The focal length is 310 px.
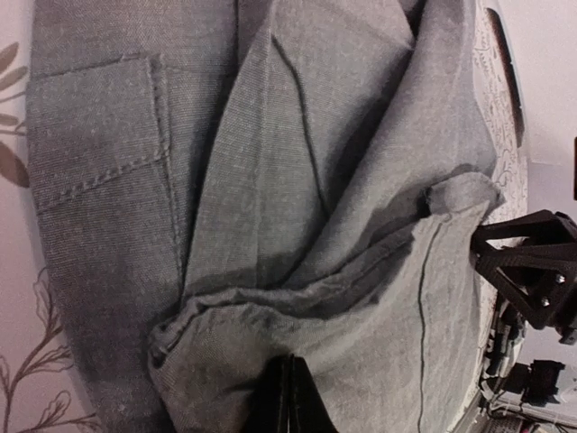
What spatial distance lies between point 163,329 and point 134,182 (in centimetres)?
3.4

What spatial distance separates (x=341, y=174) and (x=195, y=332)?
0.065 m

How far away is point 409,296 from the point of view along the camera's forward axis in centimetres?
14.3

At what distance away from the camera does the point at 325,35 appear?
0.276ft

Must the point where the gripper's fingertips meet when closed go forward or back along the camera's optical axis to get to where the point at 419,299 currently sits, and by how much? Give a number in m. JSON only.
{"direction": "forward", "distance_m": 0.057}

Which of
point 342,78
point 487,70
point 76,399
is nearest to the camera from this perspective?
point 76,399

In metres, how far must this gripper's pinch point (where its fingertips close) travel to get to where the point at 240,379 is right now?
0.021

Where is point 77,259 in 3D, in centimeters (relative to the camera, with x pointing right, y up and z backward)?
(-4.5, -1.0, -5.6)

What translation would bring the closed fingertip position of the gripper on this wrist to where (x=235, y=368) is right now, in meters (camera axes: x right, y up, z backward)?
(-0.014, 0.009, 0.017)

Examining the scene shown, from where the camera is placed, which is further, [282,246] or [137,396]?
[282,246]

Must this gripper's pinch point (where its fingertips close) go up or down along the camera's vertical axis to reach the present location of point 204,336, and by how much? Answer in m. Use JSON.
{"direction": "up", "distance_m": 0.022}

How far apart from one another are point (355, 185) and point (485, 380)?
0.445 meters

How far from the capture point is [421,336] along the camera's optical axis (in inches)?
5.99

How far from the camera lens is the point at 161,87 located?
6.2cm

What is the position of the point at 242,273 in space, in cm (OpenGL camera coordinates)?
(-1.1, -1.6, -7.7)

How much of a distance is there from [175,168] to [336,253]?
57mm

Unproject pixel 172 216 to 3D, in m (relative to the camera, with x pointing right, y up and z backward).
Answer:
(-0.026, -0.001, -0.067)

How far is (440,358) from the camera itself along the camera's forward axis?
173 millimetres

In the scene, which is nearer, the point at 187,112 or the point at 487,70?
the point at 187,112

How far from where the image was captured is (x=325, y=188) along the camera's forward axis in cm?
9.4

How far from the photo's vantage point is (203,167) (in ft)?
0.229

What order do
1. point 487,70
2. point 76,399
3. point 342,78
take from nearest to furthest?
1. point 76,399
2. point 342,78
3. point 487,70

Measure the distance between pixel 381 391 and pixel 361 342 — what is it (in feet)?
0.135

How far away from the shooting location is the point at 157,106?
0.204 ft

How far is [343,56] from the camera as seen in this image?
9.0 centimetres

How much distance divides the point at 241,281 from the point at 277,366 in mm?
29
